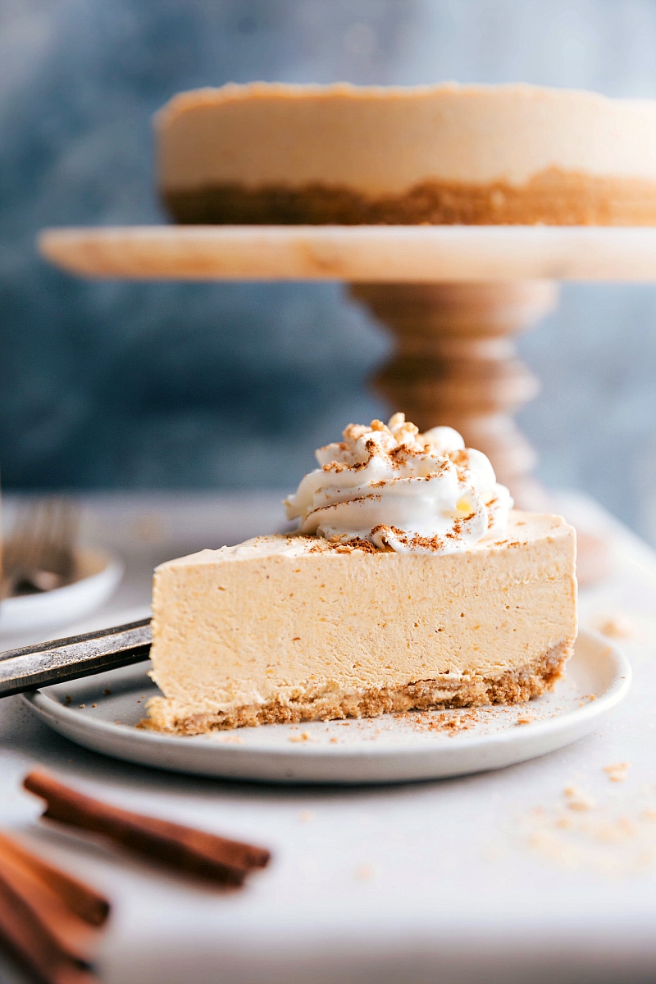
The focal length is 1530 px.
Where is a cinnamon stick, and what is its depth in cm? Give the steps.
Pixel: (151, 835)
Edges: (23, 783), (262, 866)
Size in pixels = sqrt((262 - 23)^2 + (866 - 783)^2) = 253 px
Actual size: about 5.8 cm
Distance from the camera = focal length * actual size / size in pixels = 1530 * 5.8 / 253 = 35.1 cm
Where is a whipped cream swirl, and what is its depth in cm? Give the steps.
Pixel: (401, 490)
Edges: (299, 486), (509, 496)
Size in pixels = sqrt((509 - 299)^2 + (496 - 486)^2) = 210 px
Actual size: about 6.0 cm
Distance from the camera = focal length * actual size / size in pixels = 1530 * 6.0 / 210 = 43.7 cm
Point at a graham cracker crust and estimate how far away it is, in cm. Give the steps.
Pixel: (374, 699)
Edges: (141, 725), (562, 672)
Size in pixels = sqrt((562 - 141)^2 + (725 - 672)^2) = 424 px
Actual size: about 11.9 cm
Distance from the camera = focal length * actual size / size in pixels = 1530 * 11.9 / 424 = 42.9 cm
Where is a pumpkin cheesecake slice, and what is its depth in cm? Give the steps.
Pixel: (370, 594)
Edges: (152, 656), (573, 538)
Size in pixels = sqrt((573 - 152)^2 + (656 - 538)^2) = 437 px
Actual size: about 12.2 cm
Distance from the camera = focal length * actual size / size in pixels = 1530 * 12.2 / 437 = 42.7 cm
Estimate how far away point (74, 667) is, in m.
0.418
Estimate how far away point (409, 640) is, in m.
0.429
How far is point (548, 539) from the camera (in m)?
0.435
